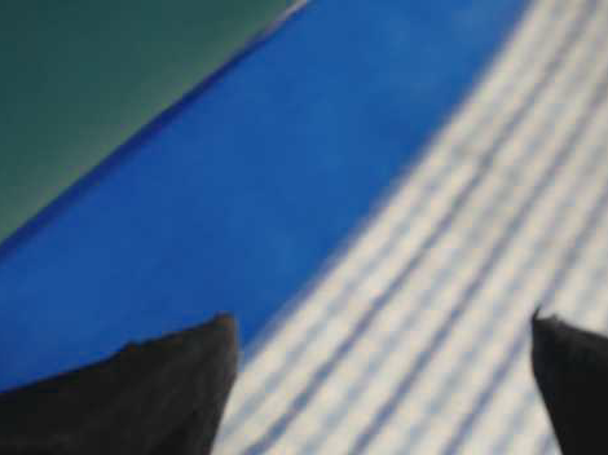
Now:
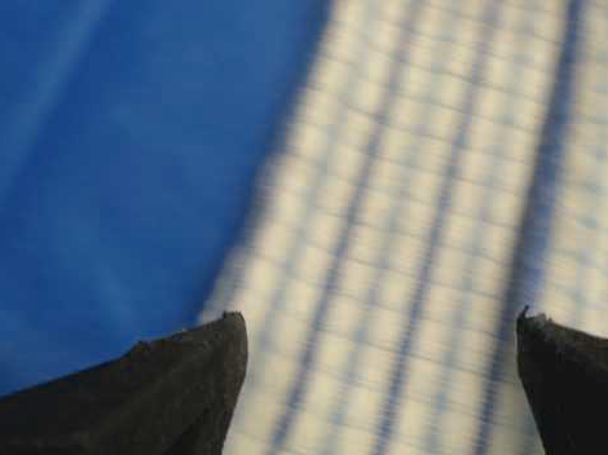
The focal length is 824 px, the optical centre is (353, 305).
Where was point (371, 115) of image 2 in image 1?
out of view
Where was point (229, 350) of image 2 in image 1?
on the gripper
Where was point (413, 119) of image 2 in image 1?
out of view
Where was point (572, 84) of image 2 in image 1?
out of view
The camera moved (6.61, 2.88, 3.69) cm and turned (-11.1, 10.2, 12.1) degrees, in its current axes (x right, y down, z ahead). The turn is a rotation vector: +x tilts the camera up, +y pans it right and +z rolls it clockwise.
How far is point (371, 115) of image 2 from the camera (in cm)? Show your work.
Same point in image 1: out of view, so can't triangulate
Depth by eye ≈ 28.6 cm
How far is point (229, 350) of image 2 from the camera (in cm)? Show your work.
Same point in image 1: it moves with the camera, so can't triangulate
Depth by eye ≈ 14.5 cm
